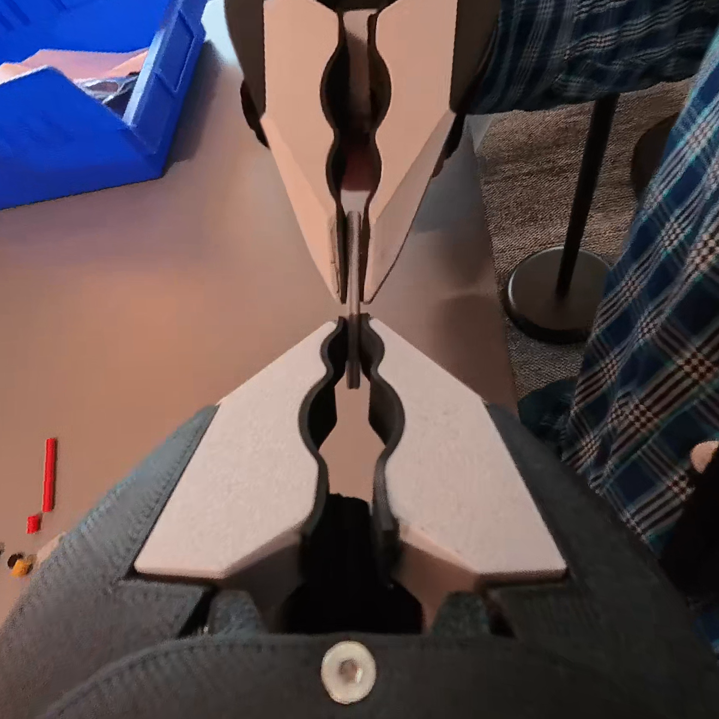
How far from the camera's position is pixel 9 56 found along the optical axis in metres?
0.472

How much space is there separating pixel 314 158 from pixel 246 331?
159 millimetres

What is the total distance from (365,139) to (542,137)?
124.7 cm

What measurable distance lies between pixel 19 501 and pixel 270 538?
0.966 feet

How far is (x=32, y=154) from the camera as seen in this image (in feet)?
1.126

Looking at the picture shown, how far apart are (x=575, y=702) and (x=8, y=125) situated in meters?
0.433

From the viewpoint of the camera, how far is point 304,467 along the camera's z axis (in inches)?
3.13

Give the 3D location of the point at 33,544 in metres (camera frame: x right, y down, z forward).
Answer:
(-0.195, 0.111, 0.256)

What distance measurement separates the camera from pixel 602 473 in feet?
0.545

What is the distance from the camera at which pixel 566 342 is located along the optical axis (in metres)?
0.962

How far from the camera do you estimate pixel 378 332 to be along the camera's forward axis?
0.398ft

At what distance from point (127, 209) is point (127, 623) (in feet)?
1.248

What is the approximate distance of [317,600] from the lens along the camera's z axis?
19.8 centimetres

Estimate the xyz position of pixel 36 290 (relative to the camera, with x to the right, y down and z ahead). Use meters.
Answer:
(-0.263, -0.055, 0.353)

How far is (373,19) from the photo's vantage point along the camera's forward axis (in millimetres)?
141

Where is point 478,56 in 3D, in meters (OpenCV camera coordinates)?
(0.036, -0.093, 0.138)

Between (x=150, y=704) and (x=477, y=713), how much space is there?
0.113 feet

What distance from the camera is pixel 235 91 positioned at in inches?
15.19
